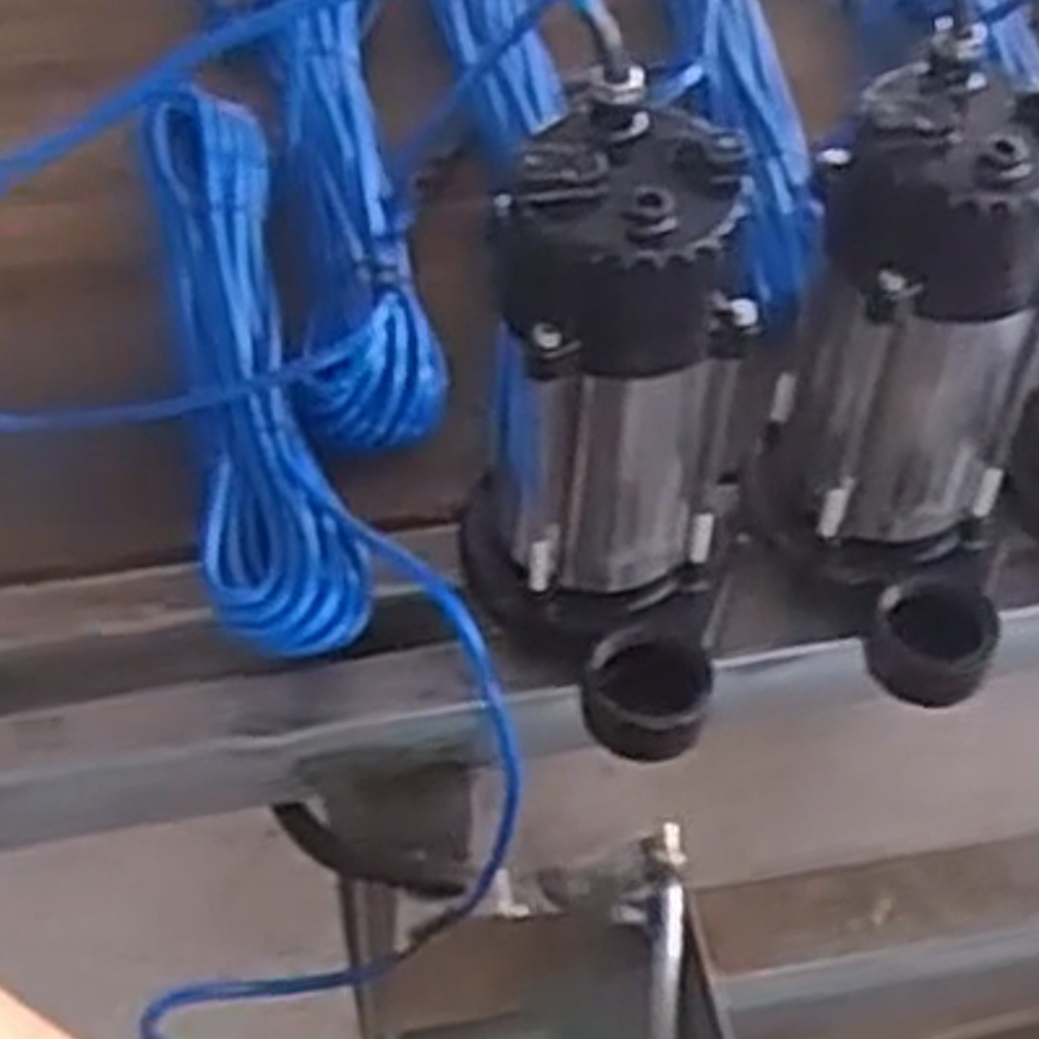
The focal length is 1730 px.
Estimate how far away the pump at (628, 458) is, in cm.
69.4
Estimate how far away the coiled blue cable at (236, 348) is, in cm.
84.5
